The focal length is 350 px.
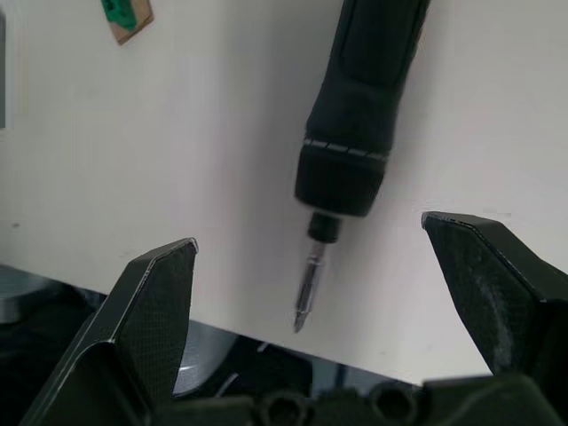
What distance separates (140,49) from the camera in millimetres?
203

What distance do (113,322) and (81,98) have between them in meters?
0.205

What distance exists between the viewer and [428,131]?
0.551 ft

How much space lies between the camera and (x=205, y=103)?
0.198 m

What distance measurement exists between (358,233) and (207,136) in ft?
0.335

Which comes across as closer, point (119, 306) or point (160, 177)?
point (119, 306)

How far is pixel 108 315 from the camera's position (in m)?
0.065

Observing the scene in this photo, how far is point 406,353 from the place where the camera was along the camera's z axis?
187mm

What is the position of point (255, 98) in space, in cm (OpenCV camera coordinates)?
(-1.6, -6.2, 19.1)

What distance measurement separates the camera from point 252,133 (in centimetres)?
19.3

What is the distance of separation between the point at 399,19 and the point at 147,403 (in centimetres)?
14.9

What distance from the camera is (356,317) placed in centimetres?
19.1

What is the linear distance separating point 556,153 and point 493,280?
4.97 inches

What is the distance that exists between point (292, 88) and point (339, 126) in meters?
0.053

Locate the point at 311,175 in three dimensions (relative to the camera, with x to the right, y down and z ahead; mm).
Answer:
(12, -16, 153)

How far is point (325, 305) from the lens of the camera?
0.195m

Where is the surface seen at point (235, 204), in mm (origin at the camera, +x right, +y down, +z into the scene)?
(-28, -3, 201)

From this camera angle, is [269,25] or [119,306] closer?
[119,306]

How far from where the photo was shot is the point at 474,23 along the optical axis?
0.157 metres

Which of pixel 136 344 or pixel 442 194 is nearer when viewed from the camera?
pixel 136 344

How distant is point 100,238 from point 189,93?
11.3 centimetres
